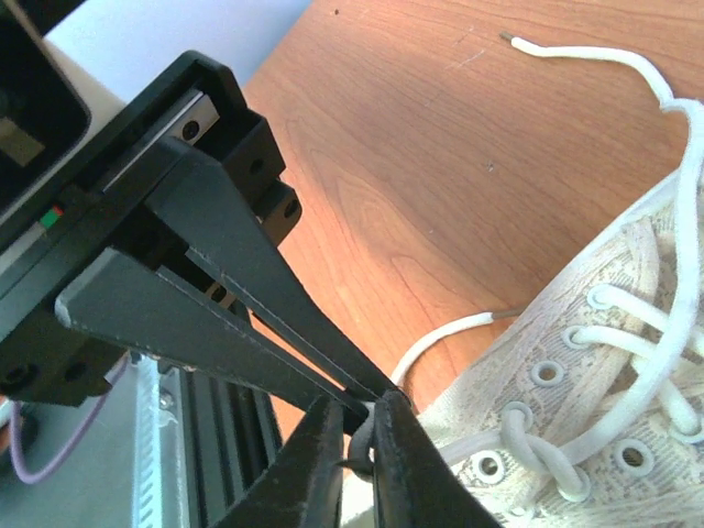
Prompt: Check if the surface at [394, 251] is closer to camera than the surface at [349, 143].
Response: Yes.

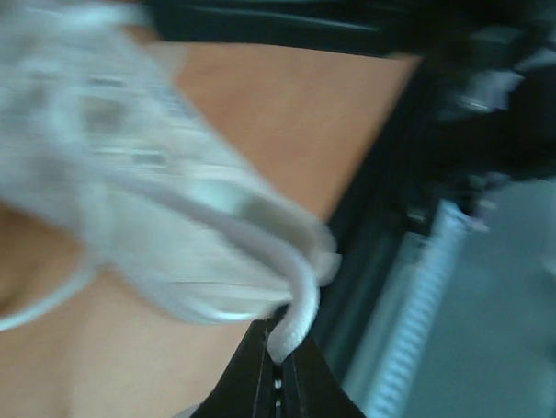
Prompt: Check if the surface at [480, 149] is closer to camera than the surface at [68, 178].
Response: No.

